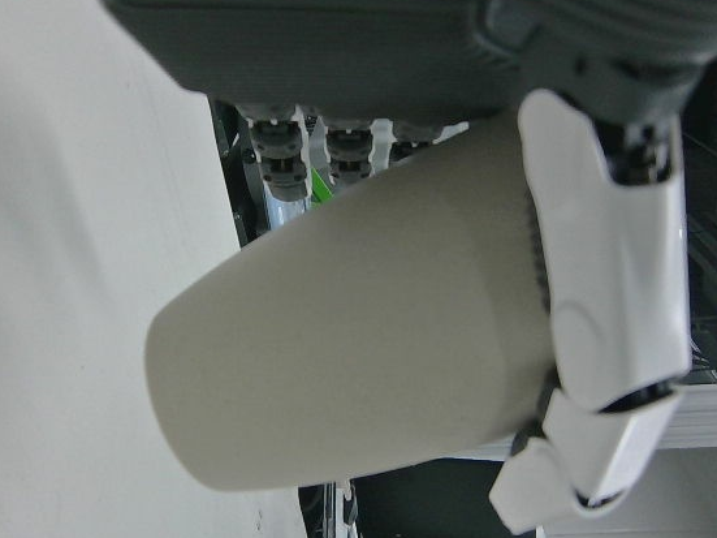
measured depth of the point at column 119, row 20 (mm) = 79
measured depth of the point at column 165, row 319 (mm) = 137
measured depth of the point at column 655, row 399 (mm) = 86
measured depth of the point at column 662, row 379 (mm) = 87
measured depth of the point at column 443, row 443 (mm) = 115
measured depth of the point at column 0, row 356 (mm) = 252
